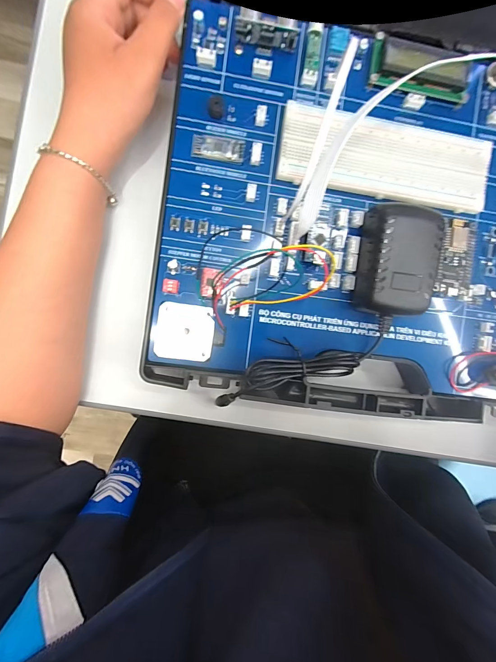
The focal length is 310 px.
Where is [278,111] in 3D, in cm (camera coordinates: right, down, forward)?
(2.3, -16.6, 23.6)

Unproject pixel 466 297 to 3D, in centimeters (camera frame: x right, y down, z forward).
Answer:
(17.8, -2.7, 25.5)

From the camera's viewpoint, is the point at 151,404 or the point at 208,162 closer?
the point at 208,162

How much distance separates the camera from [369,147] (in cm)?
23.4

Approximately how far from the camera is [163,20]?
0.667 ft

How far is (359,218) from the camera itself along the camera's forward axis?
242 millimetres

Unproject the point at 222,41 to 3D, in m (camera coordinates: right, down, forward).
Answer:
(-0.018, -0.213, 0.229)

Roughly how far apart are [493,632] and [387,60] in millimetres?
345

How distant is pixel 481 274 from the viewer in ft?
0.83

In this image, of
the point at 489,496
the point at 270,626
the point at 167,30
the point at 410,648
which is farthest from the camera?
the point at 489,496

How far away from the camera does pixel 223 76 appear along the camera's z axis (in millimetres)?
232

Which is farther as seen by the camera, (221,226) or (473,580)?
(221,226)

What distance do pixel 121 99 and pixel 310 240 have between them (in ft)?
0.51

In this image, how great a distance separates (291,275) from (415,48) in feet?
0.61

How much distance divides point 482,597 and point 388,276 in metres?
0.18

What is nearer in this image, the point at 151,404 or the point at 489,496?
the point at 151,404

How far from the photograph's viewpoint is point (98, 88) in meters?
0.20

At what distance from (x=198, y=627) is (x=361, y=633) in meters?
0.09

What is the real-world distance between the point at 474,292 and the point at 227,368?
20.9 cm

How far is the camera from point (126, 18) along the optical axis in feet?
0.71

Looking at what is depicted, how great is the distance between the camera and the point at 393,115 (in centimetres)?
24.5

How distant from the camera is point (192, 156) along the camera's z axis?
232 millimetres

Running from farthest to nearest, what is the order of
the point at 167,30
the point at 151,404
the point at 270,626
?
the point at 151,404
the point at 167,30
the point at 270,626
